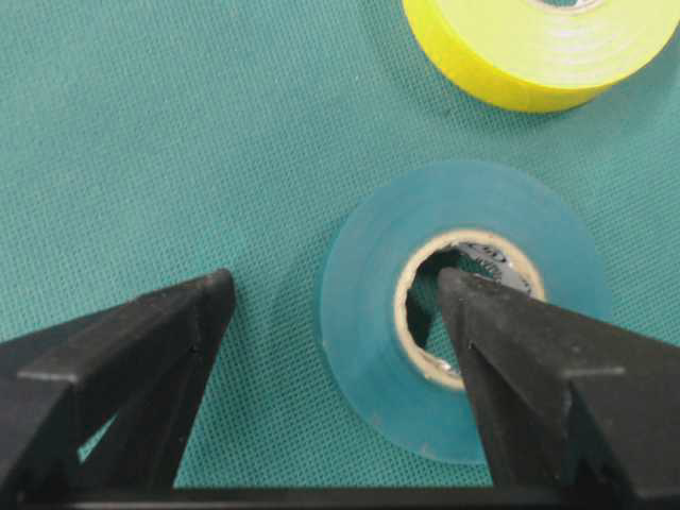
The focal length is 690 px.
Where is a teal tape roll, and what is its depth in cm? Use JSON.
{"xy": [367, 320], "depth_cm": 15.7}
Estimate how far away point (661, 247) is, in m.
0.190
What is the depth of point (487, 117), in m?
0.185
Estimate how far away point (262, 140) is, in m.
0.174
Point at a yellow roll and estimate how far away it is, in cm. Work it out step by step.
Position in the image: (531, 54)
Opposite edges: (426, 56), (657, 56)
Span in pixels = 657 - 426 = 231 px
Physical span ≈ 5.7 cm
Distance = focal length · physical span / span in pixels = 690 · 5.7 / 231 = 17.0 cm
